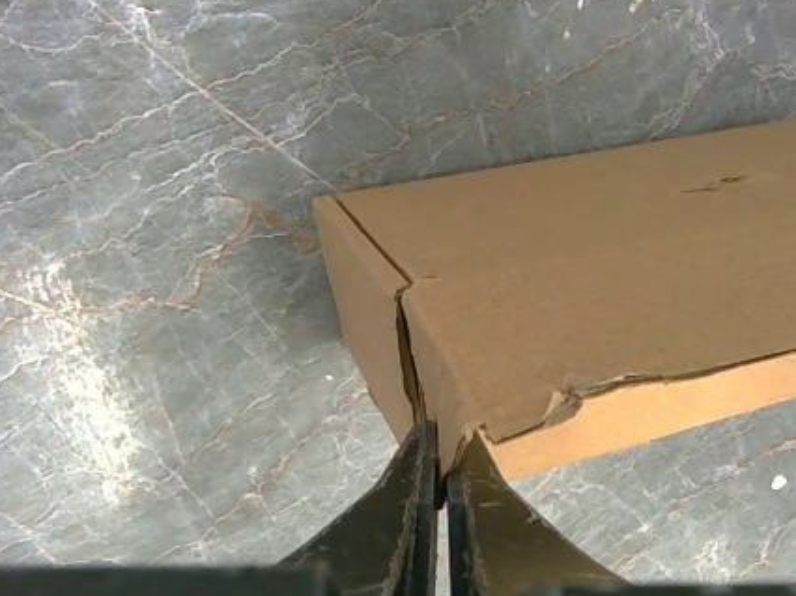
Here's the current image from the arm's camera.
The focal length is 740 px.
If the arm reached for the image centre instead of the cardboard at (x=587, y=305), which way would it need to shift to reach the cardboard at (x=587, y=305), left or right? Right.
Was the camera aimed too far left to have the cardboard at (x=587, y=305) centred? Yes.
